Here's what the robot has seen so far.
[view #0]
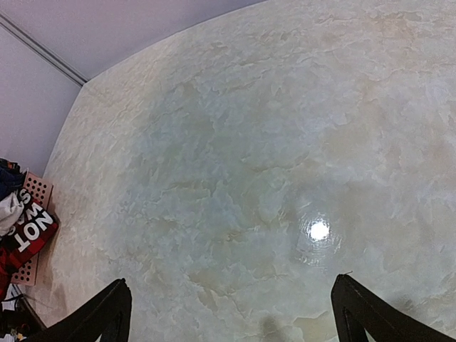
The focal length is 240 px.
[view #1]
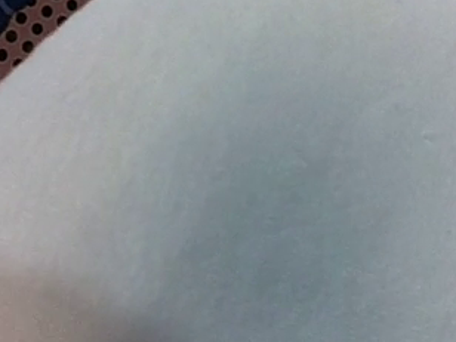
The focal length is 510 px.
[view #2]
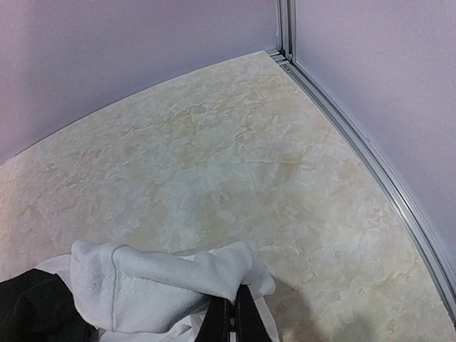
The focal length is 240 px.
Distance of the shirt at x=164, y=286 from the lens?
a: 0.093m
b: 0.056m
a
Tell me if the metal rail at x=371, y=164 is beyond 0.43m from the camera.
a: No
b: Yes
a
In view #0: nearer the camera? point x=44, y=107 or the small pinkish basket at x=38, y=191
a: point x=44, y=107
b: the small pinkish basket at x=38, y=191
b
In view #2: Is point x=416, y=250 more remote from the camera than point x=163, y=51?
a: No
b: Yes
a
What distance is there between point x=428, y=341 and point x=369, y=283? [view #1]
0.013m
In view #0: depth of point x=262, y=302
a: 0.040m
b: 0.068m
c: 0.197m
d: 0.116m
c
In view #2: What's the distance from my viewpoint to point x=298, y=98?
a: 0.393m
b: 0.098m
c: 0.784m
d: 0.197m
a
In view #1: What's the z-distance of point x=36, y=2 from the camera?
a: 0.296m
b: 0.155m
a
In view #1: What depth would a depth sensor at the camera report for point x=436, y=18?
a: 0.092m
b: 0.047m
a
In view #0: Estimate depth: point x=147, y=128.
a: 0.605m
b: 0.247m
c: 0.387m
c
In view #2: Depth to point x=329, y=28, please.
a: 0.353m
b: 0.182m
a
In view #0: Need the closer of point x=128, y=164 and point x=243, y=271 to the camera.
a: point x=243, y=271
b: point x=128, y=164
a
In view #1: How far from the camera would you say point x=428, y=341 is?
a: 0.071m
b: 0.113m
a
